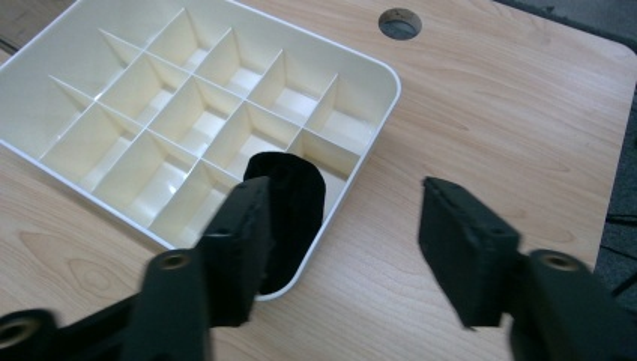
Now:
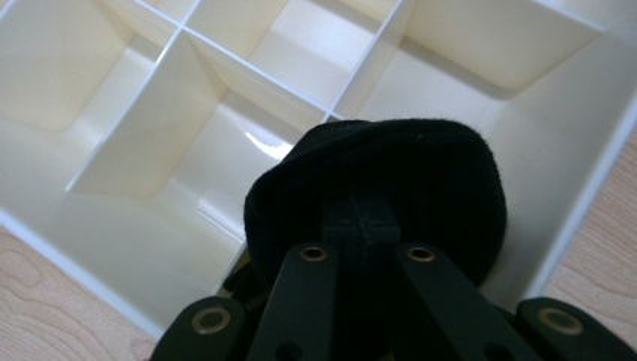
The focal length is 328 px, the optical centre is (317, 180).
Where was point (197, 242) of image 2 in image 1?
hidden
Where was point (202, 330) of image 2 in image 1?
on the gripper
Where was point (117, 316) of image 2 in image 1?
hidden
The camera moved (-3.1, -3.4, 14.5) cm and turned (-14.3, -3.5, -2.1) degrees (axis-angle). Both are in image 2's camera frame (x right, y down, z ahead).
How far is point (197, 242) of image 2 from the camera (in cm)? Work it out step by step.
Match in image 1: hidden, so can't triangulate
Depth: about 13.8 cm
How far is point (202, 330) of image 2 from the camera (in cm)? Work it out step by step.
Match in image 1: it moves with the camera, so can't triangulate
Depth: about 5.2 cm
